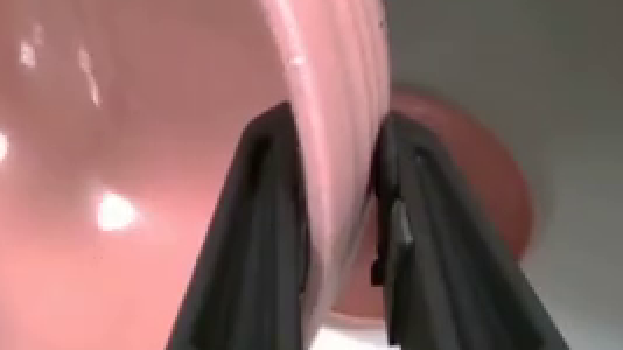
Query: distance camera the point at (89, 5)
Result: Estimated at 16 centimetres.
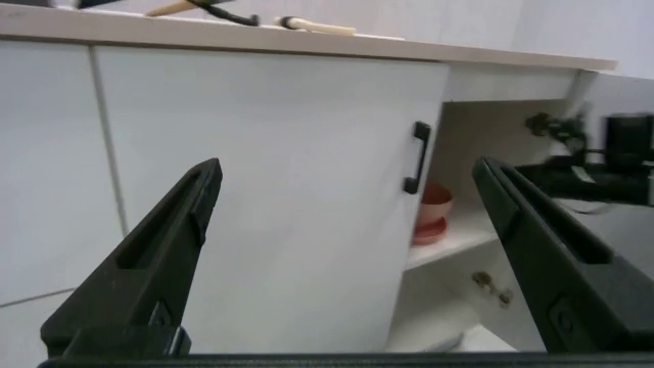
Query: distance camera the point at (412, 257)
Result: Estimated at 60 centimetres.
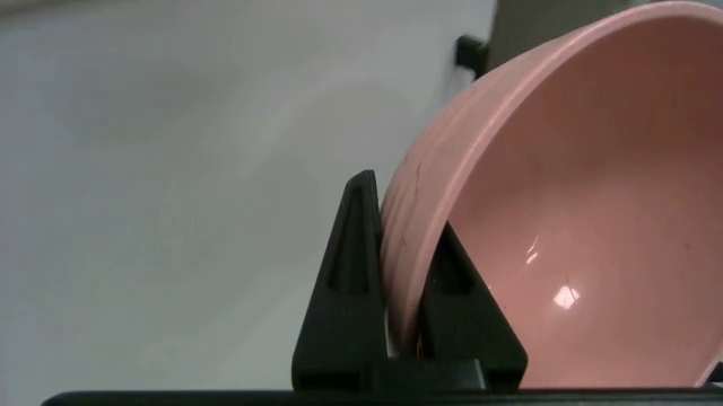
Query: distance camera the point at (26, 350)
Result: Estimated at 16 centimetres.
